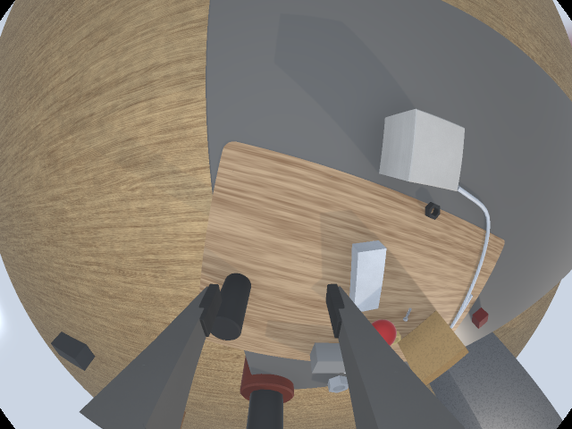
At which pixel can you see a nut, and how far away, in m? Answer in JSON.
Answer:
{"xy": [434, 212], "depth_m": 0.195}

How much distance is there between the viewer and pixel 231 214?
7.76 inches

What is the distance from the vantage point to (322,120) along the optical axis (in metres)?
0.175

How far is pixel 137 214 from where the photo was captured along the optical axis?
878 millimetres

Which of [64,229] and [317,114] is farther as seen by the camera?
[64,229]

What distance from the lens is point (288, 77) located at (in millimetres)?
163

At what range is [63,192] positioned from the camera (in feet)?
2.729

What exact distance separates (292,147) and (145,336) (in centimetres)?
166.9

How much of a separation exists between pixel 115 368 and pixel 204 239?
215.3 cm

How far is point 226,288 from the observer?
18.8 cm

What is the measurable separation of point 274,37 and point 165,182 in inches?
34.00

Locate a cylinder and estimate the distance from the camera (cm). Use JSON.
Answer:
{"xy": [231, 307], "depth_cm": 16.2}

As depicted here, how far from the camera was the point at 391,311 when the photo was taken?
0.236 m

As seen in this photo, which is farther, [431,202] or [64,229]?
[64,229]

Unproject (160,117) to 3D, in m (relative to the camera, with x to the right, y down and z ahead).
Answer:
(-0.546, -0.421, 0.758)

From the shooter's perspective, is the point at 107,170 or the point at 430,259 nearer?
the point at 430,259

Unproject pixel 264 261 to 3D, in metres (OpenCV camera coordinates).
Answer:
(-0.022, 0.047, 0.211)

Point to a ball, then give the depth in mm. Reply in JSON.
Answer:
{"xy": [385, 330], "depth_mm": 208}

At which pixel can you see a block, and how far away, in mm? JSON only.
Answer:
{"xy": [366, 274], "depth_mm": 195}

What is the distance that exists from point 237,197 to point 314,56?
0.490ft

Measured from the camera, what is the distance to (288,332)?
241 mm

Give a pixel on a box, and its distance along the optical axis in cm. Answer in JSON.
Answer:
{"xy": [432, 349], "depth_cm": 20.1}
